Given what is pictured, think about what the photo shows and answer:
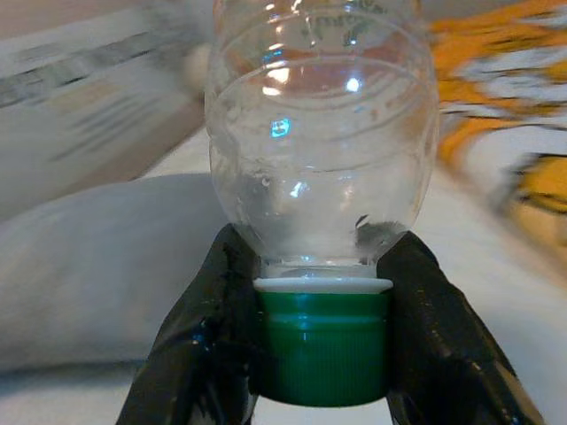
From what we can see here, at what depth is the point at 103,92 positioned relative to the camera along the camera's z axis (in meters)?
0.940

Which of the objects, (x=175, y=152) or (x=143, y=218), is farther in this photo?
(x=175, y=152)

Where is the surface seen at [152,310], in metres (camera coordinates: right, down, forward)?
(-0.099, 0.077, 0.276)

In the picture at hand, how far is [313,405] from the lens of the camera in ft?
0.208

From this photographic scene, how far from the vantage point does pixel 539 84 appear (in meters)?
0.530

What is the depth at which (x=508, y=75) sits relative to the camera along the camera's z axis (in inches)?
23.38

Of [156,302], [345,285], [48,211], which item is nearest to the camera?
[345,285]

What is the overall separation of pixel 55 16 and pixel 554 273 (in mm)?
1138

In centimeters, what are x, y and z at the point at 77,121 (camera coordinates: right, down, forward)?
(-50.0, -21.7, 87.6)

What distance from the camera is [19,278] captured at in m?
0.324

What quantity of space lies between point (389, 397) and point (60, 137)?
3.168 feet

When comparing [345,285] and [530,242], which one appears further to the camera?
[530,242]

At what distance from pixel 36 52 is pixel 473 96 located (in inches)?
37.63

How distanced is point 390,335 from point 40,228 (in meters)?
0.388

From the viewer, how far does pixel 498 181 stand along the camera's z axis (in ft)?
1.139

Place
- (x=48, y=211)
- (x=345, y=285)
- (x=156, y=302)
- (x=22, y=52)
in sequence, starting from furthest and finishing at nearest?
(x=22, y=52) → (x=48, y=211) → (x=156, y=302) → (x=345, y=285)

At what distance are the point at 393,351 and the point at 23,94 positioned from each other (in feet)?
3.321

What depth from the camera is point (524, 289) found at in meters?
0.276

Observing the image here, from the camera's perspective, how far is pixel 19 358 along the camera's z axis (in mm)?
332

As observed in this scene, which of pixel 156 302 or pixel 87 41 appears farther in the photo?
pixel 87 41

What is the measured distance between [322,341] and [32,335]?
1.116 ft

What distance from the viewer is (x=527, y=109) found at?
0.483 meters

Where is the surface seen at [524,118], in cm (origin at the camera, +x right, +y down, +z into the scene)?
(31.7, -12.1, 46.6)
